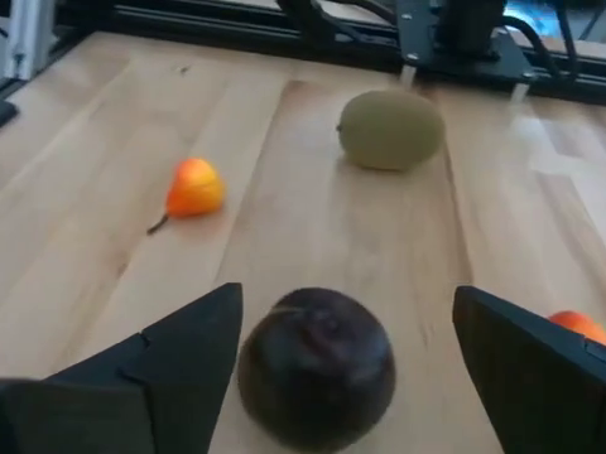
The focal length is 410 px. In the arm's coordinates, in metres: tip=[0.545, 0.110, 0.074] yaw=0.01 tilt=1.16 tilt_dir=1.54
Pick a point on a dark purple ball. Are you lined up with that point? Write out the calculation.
Dark purple ball: pixel (318, 353)
Spot straight below the gripper: (342, 355)
Gap right in the picture ~ -0.008 m
Gap up in the picture ~ 0.000 m
Picture right, in the arm's axes = (cos(yaw), sin(yaw)) = (cos(0.01), sin(0.01)) = (1.000, 0.010)
Picture up, in the arm's axes = (-sin(yaw), cos(yaw)) = (-0.010, 1.000)
Move = gap right * picture right + gap up * picture up = -0.008 * (1.000, 0.010) + 0.000 * (-0.010, 1.000) = (-0.008, 0.000) m
Goal = tip + move = (0.545, 0.110) + (-0.008, 0.000) = (0.537, 0.110) m
Distance to move = sqrt((-0.008)**2 + 0.000**2) = 0.008 m
Lined up (within 0.02 m)? 0.008 < 0.02, so yes
